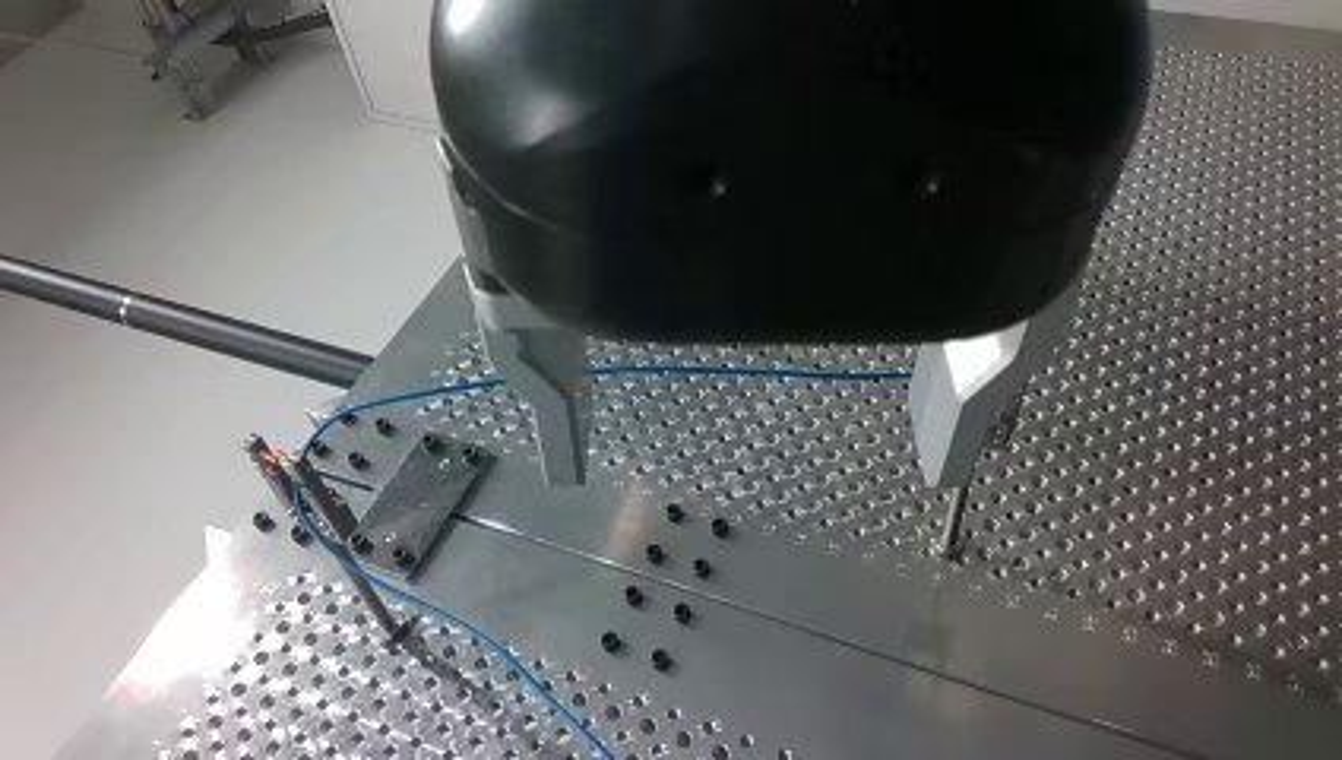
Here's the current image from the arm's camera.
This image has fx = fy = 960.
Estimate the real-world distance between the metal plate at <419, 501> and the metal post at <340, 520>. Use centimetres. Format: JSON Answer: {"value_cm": 15.0}
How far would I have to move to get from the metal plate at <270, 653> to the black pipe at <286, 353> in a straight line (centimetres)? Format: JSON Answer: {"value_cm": 28.1}
